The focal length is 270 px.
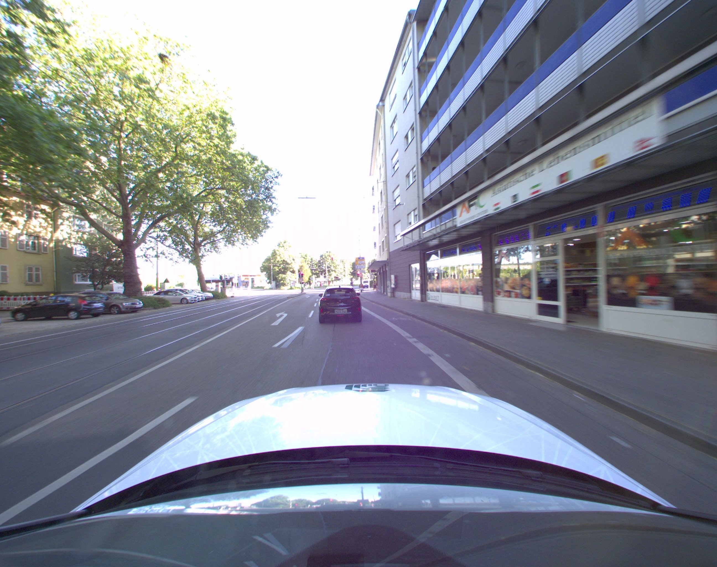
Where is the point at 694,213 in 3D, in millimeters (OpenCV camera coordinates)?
(5812, -1189, 4712)

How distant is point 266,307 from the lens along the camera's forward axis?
59.0 feet

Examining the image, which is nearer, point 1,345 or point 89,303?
point 1,345

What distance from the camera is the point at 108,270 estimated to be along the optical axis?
93.8ft

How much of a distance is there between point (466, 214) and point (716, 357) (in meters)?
6.55

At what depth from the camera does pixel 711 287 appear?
4547mm

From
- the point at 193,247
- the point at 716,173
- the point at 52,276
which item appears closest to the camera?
the point at 716,173

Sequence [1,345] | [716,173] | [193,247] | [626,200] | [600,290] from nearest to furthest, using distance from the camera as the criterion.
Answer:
[716,173], [626,200], [600,290], [1,345], [193,247]

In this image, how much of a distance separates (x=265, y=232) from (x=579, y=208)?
34.8 metres

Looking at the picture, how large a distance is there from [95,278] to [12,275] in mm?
5243

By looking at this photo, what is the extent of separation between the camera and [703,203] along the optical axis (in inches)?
181

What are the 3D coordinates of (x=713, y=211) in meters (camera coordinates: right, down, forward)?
(5.65, -1.12, 4.33)

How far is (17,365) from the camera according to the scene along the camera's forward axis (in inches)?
218

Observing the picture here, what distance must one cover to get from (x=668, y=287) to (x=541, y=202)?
2.86m

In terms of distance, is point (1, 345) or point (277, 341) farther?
point (1, 345)

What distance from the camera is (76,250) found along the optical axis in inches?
1162

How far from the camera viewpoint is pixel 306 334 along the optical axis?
824 cm

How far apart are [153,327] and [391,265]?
17461 mm

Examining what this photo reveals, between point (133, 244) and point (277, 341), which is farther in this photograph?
point (133, 244)

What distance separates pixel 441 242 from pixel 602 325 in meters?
7.94

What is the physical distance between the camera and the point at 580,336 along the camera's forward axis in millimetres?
5916

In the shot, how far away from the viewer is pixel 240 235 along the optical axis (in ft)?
119

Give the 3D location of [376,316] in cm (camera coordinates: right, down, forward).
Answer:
(59, 155, 1233)
